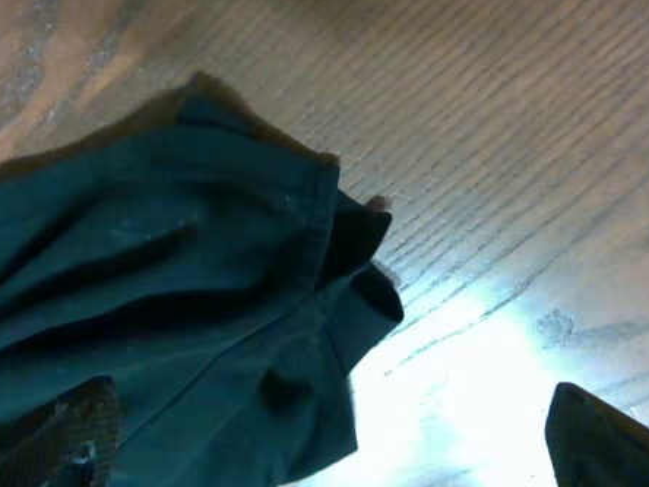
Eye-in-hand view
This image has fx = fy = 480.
What's the length of the vector from the spot at [372, 438] to the spot at [358, 340] in centimetres? No need to be exact. Just the number. -> 6
Now determine: the spot at [9, 275] or the spot at [67, 13], which is farther from the camera? -> spot at [9, 275]
Distance from camera to the spot at [358, 340]: does it exceed 30 cm? Reply YES or NO. -> NO.
Estimate how far the spot at [27, 263] lies from the spot at [67, 13] in the physical scene. In centimetres, please. No need to be exact. Just the number. -> 10
